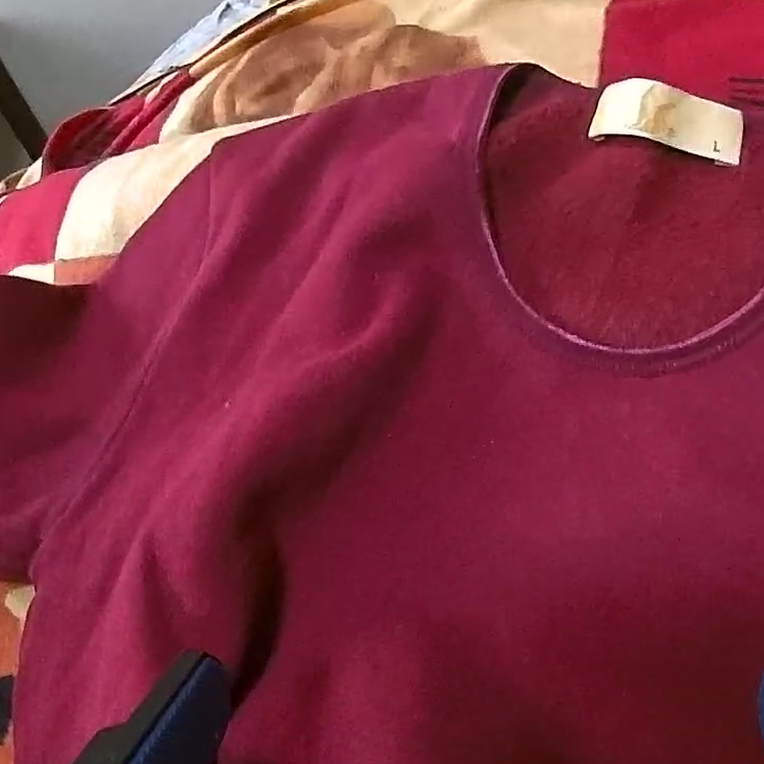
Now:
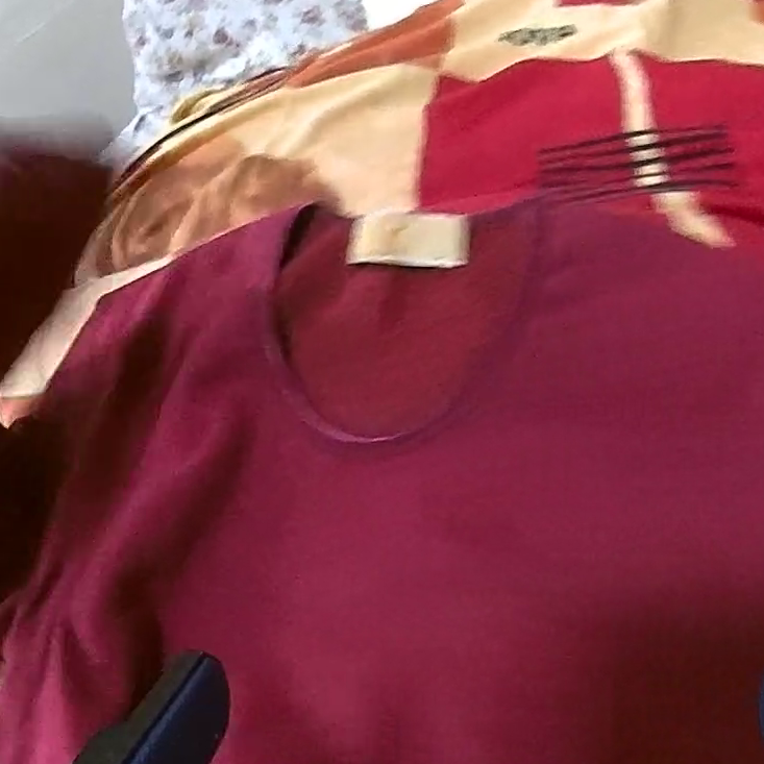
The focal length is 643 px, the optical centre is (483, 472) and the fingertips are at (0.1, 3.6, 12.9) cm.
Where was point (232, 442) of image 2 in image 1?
[410, 330]
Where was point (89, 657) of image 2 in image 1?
[180, 596]
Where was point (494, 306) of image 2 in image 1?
out of view
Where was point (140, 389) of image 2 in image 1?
[264, 256]
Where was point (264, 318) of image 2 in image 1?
[471, 180]
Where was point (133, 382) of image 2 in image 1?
[257, 246]
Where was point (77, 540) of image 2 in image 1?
[158, 433]
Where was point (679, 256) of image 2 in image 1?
out of view
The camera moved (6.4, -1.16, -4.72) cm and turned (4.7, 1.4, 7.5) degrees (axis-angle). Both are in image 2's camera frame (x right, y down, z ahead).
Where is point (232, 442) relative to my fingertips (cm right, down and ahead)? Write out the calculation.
Same point in image 1: (410, 330)
Lens distortion: too large to triangulate
Depth by eye ≈ 22.4 cm
Right of the camera ≈ -9.3 cm
Down from the camera ≈ -1.1 cm
From the fingertips = (right, down, depth) - fingertips = (-9.3, -1.1, 22.4) - (0.1, 3.6, 12.9) = (-9.4, -4.7, 9.5) cm
If I closed now, would that point be between the fingertips? no
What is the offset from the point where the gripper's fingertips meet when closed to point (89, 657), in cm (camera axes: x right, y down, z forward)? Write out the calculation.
Same point in image 1: (180, 596)
Lens distortion: too large to triangulate
Depth by eye ≈ 18.6 cm
Right of the camera ≈ -13.7 cm
Down from the camera ≈ 6.4 cm
From the fingertips = (right, down, depth) - fingertips = (-13.7, 6.4, 18.6) - (0.1, 3.6, 12.9) = (-13.8, 2.8, 5.7) cm
If I closed now, would that point be between the fingertips? no
